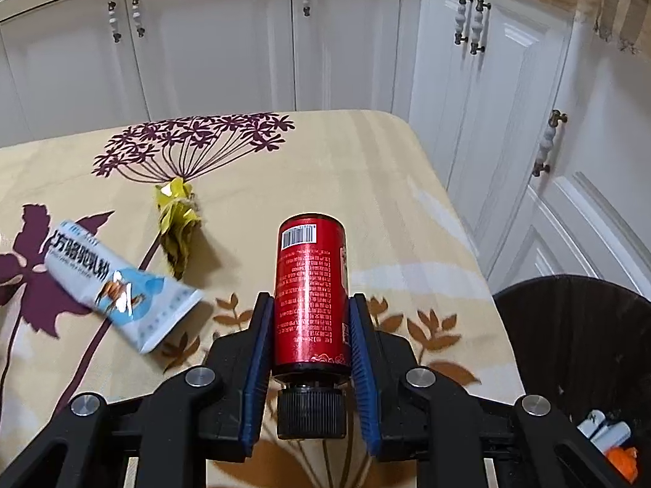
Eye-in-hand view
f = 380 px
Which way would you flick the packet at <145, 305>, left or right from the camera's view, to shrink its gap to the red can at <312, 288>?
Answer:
Right
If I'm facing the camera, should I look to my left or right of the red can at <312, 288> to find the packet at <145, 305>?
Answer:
Right
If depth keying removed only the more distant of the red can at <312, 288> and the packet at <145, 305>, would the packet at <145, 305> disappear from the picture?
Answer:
Yes
